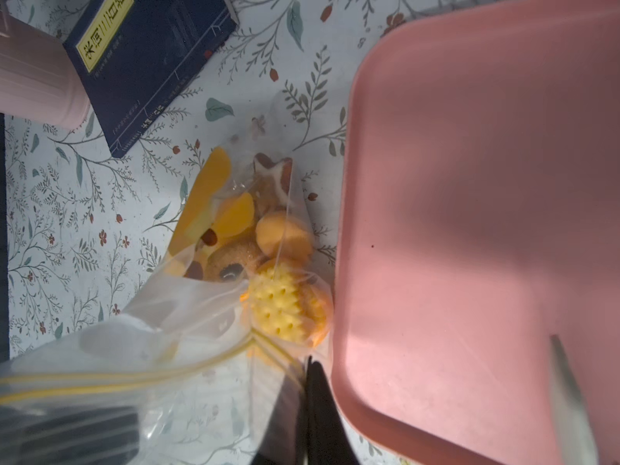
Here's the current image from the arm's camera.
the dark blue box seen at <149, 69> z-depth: 9.0 in
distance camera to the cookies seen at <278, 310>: 5.9 in
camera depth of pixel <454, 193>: 5.5 in
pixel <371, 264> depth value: 6.3 in
